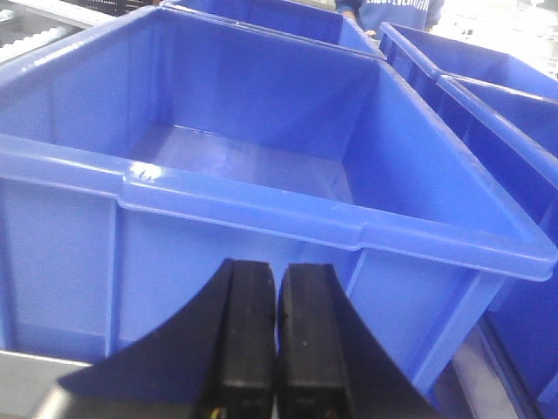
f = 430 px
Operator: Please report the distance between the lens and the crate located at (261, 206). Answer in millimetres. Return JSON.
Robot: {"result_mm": 214}
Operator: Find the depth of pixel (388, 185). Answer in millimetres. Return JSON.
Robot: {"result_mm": 475}
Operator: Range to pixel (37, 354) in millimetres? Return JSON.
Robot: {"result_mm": 292}
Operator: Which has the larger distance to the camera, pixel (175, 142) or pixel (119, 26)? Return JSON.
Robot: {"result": "pixel (175, 142)"}
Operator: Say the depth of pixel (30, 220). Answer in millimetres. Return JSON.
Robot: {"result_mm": 238}
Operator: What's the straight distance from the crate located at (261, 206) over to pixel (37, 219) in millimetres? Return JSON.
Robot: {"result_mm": 126}
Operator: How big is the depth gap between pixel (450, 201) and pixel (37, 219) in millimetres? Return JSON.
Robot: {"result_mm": 98}
